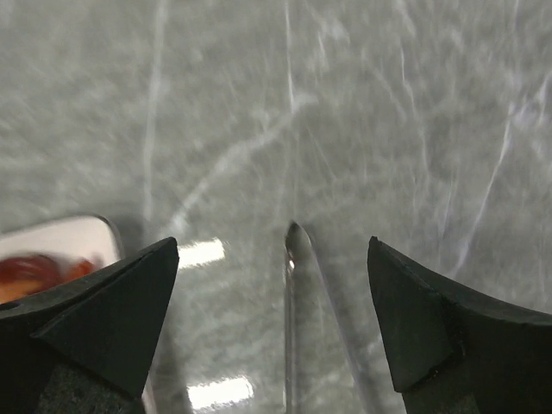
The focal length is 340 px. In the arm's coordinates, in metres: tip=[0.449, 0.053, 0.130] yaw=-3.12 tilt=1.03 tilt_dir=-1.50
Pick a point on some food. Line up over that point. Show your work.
Food: pixel (26, 275)
Where the gripper would land: (289, 251)
Gap right in the image: about -0.185 m
Gap up in the image: about -0.019 m
Image right, in the arm's axes = (cos(yaw), sin(yaw)) = (cos(-3.12), sin(-3.12)) = (-1.000, -0.022)
Image up, in the arm's axes = (-sin(yaw), cos(yaw)) = (0.022, -1.000)
Move = gap right * image right + gap up * image up = -0.185 * (-1.000, -0.022) + (-0.019) * (0.022, -1.000) = (0.185, 0.023) m
Target = tip + move = (0.449, 0.053) + (0.185, 0.023) = (0.634, 0.076) m
Distance to move = sqrt(0.185^2 + 0.023^2) = 0.186 m
Lined up before moving (within 0.02 m)? 0.186 >= 0.02, so no
